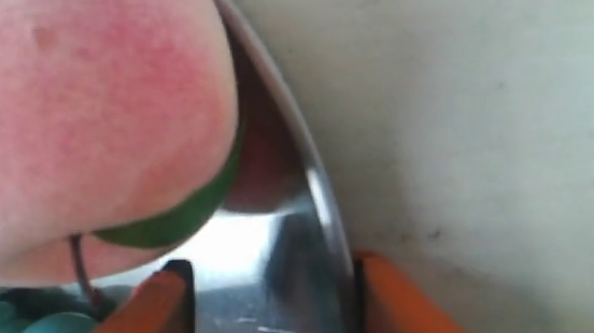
> Needed: the hand-frame displacement taking the fingertips to the peach at pixel (65, 83). (Unit: inches) Roughly is fine. Positive means left and up and forward.
+1, +2, -1
